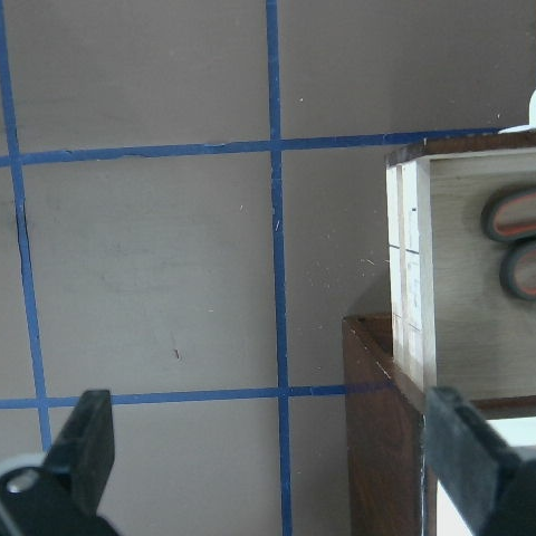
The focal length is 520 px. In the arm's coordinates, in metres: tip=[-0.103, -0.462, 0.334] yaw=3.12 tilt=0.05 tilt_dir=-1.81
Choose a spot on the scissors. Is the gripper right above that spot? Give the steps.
Scissors: at (535, 240)
Going straight down, the gripper lands at: (247, 252)
Error right in the image ≈ 0.194 m
Error up in the image ≈ 0.021 m
Image right, in the arm's axes = (cos(yaw), sin(yaw)) = (cos(3.12), sin(3.12)) = (-1.000, 0.022)
Image up, in the arm's axes = (-sin(yaw), cos(yaw)) = (-0.022, -1.000)
Move = error right · image right + error up · image up = 0.194 · (-1.000, 0.022) + 0.021 · (-0.022, -1.000) = (-0.194, -0.017) m
Target = tip + move = (-0.103, -0.462) + (-0.194, -0.017) = (-0.297, -0.479) m
Length of the move = √((-0.194)² + (-0.017)²) = 0.195 m
Lined up (within 0.02 m)? 0.195 ≥ 0.02, so no
